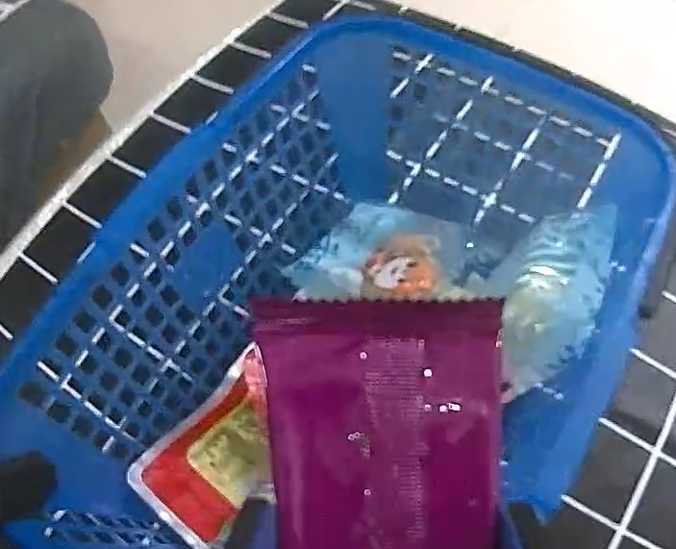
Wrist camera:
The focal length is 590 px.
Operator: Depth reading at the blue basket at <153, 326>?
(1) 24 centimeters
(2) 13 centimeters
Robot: 1
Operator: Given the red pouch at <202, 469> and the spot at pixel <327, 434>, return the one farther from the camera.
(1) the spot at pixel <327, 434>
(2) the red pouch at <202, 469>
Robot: 2
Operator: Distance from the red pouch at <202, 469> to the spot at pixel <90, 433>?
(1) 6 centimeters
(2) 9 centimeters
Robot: 1
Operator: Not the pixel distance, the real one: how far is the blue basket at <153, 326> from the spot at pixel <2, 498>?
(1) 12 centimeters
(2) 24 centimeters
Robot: 1
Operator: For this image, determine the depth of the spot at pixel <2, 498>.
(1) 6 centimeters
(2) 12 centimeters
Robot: 2
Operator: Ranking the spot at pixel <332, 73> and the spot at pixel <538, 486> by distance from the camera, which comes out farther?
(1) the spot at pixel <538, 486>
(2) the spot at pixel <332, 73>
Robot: 2
